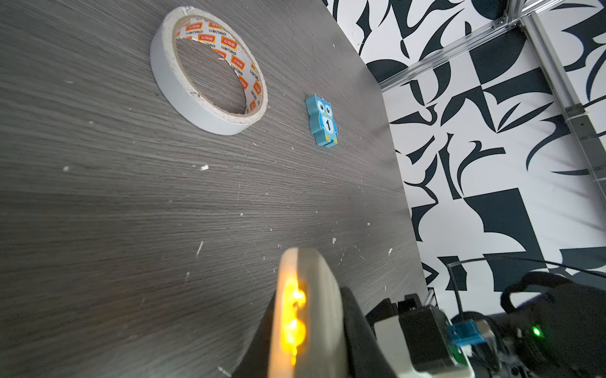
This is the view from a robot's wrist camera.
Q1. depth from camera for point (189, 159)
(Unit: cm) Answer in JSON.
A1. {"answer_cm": 16.0}

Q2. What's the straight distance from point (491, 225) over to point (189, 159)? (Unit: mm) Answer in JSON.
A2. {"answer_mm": 805}

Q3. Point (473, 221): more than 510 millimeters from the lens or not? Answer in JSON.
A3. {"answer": true}

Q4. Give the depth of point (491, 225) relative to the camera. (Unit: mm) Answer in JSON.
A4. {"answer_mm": 636}

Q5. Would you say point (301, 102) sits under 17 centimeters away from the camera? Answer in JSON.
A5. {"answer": false}

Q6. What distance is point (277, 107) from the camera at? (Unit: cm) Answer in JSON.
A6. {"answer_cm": 26.5}

